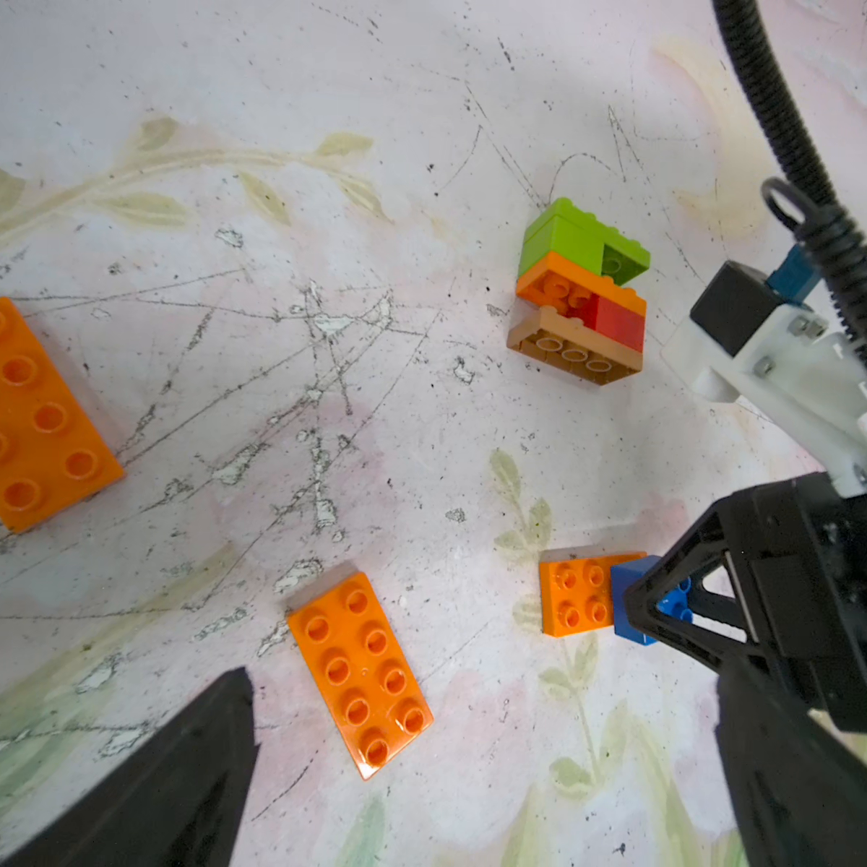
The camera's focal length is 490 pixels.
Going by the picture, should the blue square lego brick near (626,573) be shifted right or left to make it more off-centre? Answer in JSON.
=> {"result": "right"}
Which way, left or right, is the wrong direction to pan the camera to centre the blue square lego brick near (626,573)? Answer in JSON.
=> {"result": "left"}
